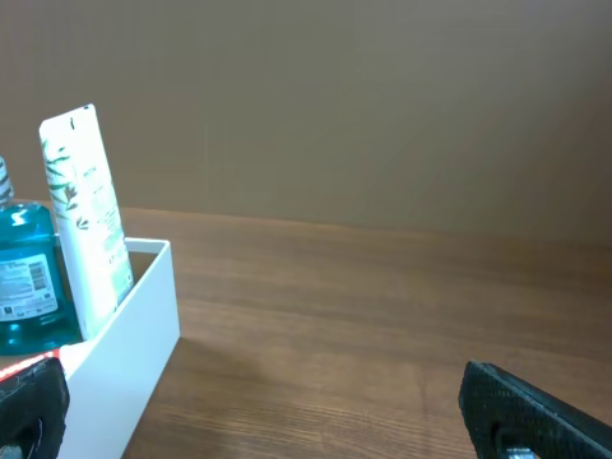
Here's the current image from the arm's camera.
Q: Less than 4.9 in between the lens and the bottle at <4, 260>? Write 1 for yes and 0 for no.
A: 0
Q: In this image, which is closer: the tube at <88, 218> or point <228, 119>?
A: It's the tube at <88, 218>.
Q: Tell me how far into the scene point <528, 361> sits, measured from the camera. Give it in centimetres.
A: Approximately 38.5 cm.
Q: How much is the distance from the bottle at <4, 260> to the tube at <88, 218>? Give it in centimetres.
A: Approximately 10.0 cm.
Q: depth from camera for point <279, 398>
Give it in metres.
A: Looks like 0.328 m.
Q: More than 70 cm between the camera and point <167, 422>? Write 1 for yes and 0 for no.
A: 0
